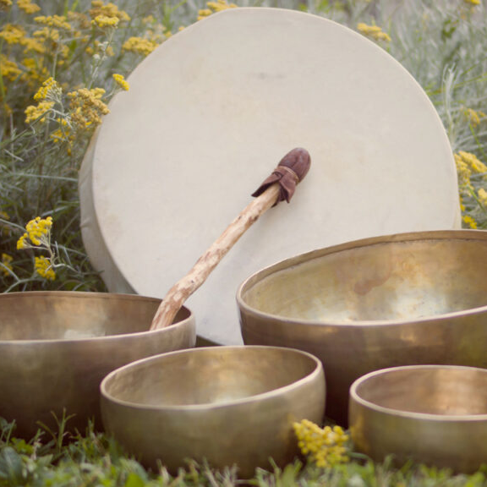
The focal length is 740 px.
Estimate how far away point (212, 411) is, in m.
1.283
